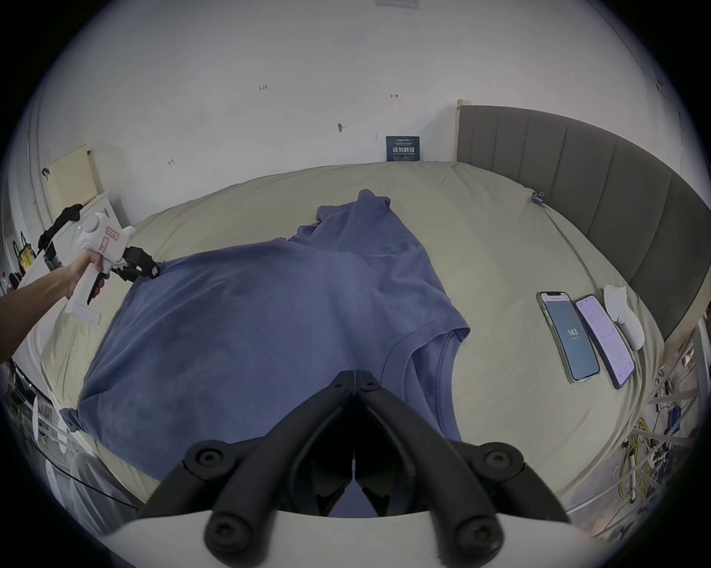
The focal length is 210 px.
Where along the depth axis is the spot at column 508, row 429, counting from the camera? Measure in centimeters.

13.1 cm

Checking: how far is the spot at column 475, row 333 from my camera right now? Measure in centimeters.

21.1 cm

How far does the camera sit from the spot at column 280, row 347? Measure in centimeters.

20.5 cm

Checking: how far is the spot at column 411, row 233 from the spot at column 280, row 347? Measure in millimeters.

265 mm

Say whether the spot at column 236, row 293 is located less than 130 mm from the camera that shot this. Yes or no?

no

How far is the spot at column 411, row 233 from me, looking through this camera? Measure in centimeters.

33.7 cm

